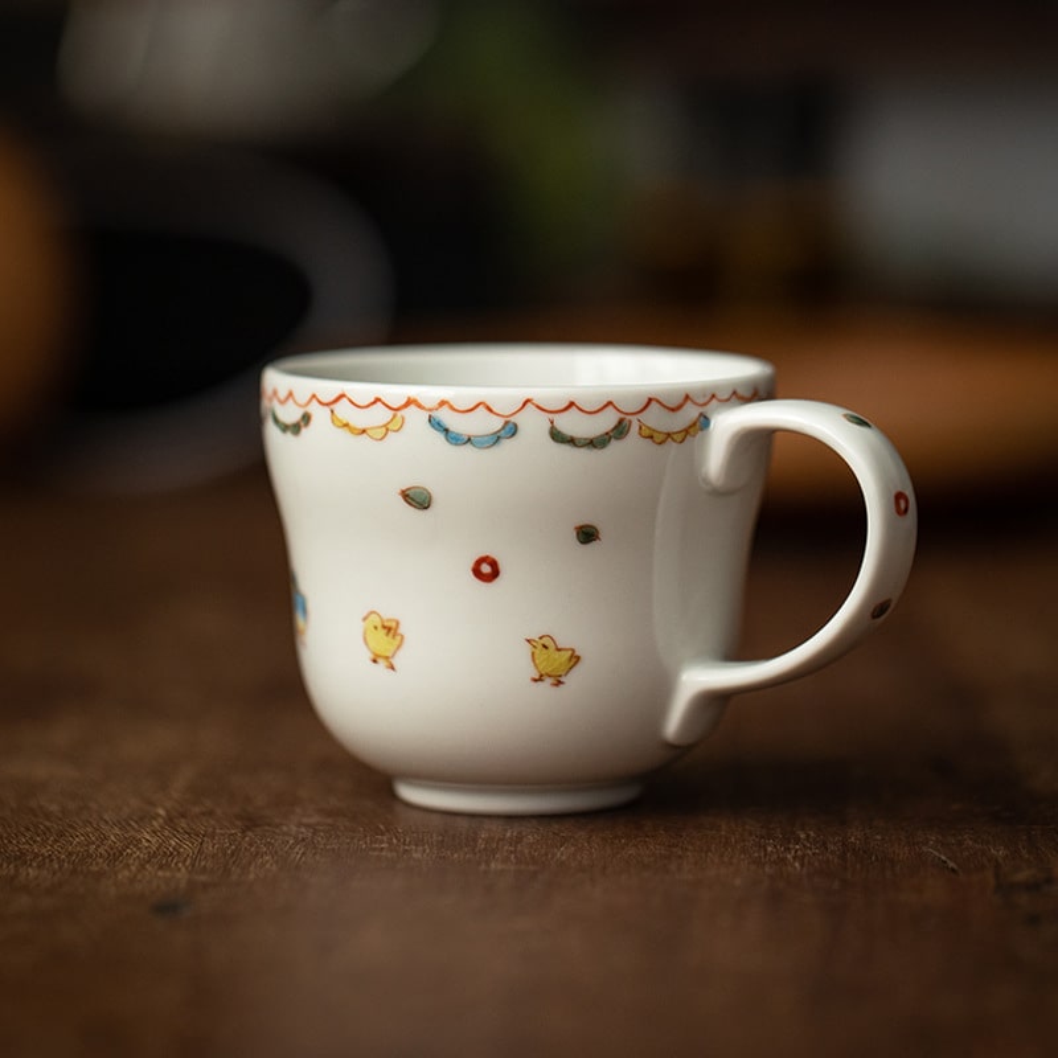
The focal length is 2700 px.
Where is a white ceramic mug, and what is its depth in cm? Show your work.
Location: (542, 556)
Endpoints: (294, 571), (913, 534)
Size in the image = sqrt((913 - 294)**2 + (571 - 534)**2) = 620 px
True size ~ 9.9 cm
Distance from the camera = focal length * true size / size in the image = 2700 * 9.9 / 620 = 43.1 cm
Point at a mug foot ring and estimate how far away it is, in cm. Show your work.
Location: (515, 798)
Endpoints: (396, 792), (634, 798)
Size in the image = sqrt((634 - 396)**2 + (798 - 792)**2) = 238 px
True size ~ 3.9 cm
Distance from the camera = focal length * true size / size in the image = 2700 * 3.9 / 238 = 44.2 cm
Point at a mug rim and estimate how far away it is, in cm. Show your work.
Location: (528, 369)
Endpoints: (266, 365), (774, 369)
Size in the image = sqrt((774 - 266)**2 + (369 - 365)**2) = 508 px
True size ~ 8.9 cm
Distance from the camera = focal length * true size / size in the image = 2700 * 8.9 / 508 = 47.3 cm
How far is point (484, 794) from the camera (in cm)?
44.0
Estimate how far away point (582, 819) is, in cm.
44.0
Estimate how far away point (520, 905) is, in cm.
39.8
